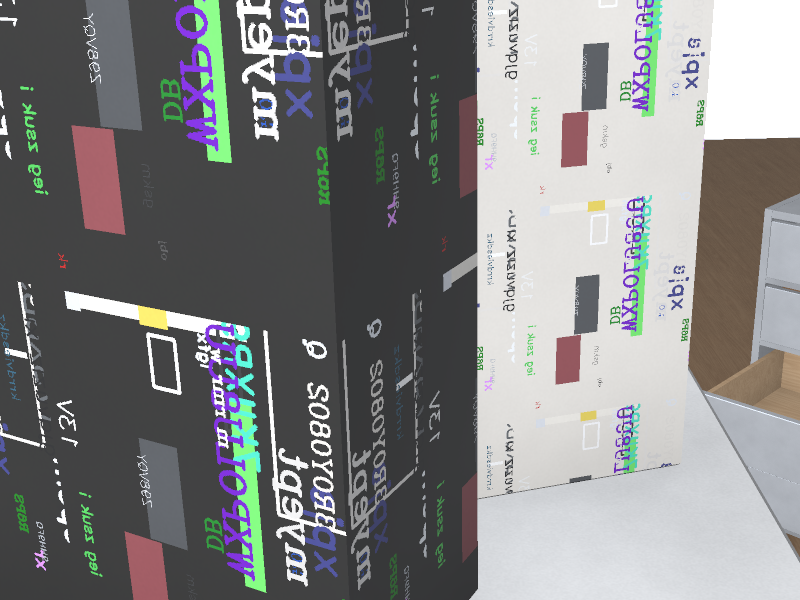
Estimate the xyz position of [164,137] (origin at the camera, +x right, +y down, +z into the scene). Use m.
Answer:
(-0.041, -0.028, 0.193)

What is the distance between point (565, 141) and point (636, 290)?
0.156 feet

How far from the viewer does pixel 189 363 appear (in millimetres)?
207

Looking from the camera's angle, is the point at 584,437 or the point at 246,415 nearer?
the point at 246,415

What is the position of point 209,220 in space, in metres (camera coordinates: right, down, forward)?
(-0.033, -0.014, 0.194)

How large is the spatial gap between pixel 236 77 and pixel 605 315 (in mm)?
146

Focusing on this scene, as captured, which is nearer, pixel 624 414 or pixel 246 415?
pixel 246 415

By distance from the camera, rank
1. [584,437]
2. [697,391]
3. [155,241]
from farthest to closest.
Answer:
[697,391] → [584,437] → [155,241]

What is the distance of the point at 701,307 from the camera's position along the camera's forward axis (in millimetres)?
2956

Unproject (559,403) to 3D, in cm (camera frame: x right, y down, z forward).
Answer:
(4.3, 2.8, 30.0)

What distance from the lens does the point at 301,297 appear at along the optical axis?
0.620ft

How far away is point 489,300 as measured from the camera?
0.931ft

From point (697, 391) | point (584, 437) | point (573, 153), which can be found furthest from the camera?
point (697, 391)

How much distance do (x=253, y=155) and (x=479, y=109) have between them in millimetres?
95

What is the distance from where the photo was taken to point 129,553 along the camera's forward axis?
234 millimetres

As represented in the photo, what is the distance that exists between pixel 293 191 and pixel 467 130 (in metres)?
0.052

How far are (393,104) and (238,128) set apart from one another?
0.028 meters

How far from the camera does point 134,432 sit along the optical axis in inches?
8.71

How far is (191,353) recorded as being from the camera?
20.6 centimetres

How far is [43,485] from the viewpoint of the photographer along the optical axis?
24.2cm

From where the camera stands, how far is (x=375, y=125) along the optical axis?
0.620 feet

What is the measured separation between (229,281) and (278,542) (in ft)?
0.172
